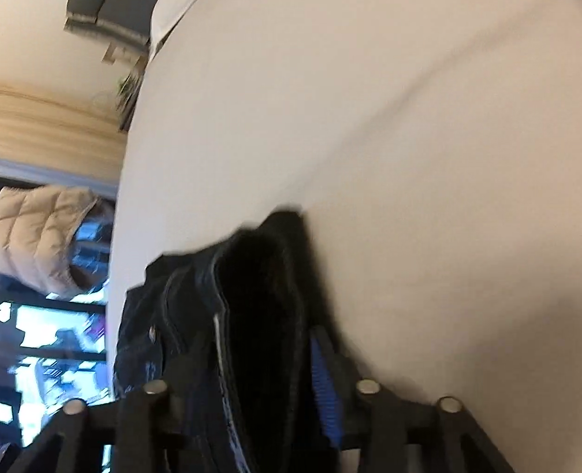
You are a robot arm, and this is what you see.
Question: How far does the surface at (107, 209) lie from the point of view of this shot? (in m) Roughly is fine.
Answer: approx. 1.08 m

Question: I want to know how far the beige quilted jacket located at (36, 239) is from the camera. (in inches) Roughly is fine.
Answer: approx. 31 in

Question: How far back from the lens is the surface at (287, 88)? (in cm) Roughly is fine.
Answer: approx. 18 cm

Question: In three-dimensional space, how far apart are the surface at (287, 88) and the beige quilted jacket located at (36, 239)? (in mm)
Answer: approx. 1165 mm

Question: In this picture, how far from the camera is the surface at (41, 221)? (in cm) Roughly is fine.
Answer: approx. 82 cm

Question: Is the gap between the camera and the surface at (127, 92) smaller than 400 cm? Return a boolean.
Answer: true

